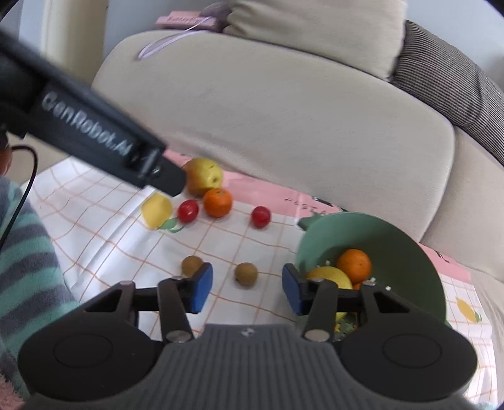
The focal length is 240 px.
If the wrist camera were rolled a full turn about its viewing axis before the shot, which side of the orange located at column 354, row 262 would the small brown fruit located at column 245, row 272 appear on, right or left?
left
To bring the orange located at column 354, row 262 to the middle of the view, should the image content be dragged right or left?
left
